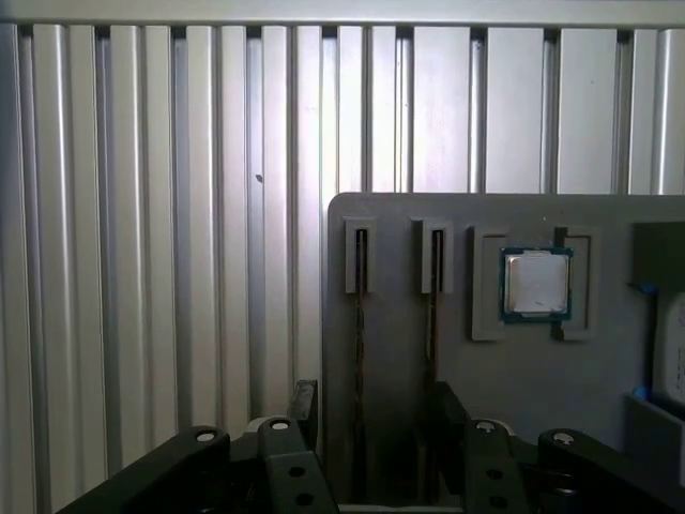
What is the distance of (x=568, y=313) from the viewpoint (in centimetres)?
21.3

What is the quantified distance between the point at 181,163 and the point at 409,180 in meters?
0.123

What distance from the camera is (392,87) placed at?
224 millimetres

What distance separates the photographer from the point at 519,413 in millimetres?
226

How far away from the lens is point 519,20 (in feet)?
0.728

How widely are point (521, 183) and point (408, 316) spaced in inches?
3.69

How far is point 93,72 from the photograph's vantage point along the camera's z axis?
0.726 feet

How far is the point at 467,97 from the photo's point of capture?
0.735ft

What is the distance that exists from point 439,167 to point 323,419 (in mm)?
150

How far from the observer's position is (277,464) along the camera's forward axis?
0.294 ft

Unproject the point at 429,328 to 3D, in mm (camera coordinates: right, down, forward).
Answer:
(45, 35, 222)

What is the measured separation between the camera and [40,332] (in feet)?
0.755

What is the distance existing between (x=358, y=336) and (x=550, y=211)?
0.394ft

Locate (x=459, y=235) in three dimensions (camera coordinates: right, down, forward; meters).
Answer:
(0.060, -0.014, 0.219)

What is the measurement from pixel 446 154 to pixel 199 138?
13.2 centimetres

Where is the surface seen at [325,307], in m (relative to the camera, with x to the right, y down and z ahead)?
(-0.009, 0.025, 0.230)

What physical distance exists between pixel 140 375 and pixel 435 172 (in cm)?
19.5

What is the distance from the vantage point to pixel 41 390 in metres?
0.232
